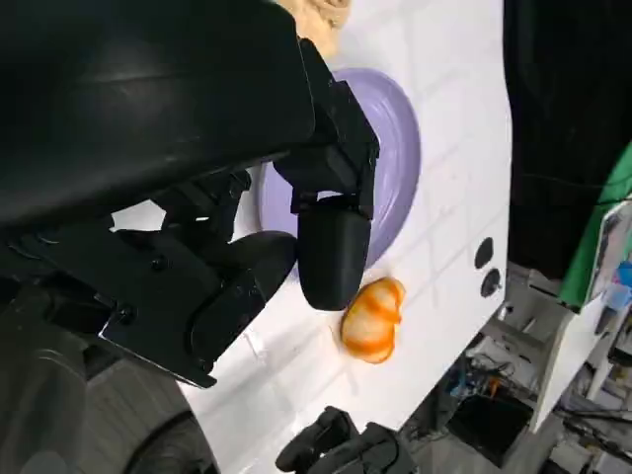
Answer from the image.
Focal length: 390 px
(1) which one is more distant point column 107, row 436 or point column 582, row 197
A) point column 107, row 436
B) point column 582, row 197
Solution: A
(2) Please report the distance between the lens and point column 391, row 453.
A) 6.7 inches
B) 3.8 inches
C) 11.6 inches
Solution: C
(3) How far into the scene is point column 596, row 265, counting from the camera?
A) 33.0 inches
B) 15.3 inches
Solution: A
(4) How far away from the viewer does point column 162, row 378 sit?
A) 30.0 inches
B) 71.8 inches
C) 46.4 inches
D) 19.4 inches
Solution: C
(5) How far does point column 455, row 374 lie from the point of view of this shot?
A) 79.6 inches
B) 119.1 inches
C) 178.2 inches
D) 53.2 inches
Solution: D
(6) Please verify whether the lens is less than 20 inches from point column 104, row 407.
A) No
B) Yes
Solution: A
